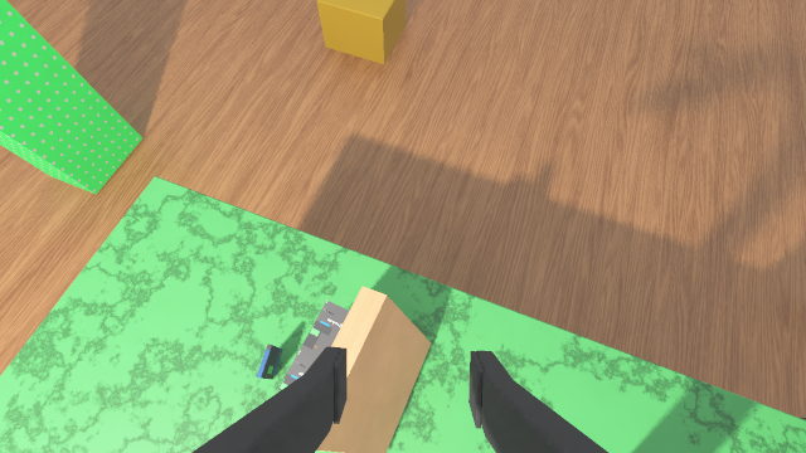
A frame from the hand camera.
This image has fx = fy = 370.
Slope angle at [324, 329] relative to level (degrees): 0
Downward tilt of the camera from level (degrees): 66
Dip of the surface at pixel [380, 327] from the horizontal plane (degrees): 69
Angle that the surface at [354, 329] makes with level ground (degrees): 21
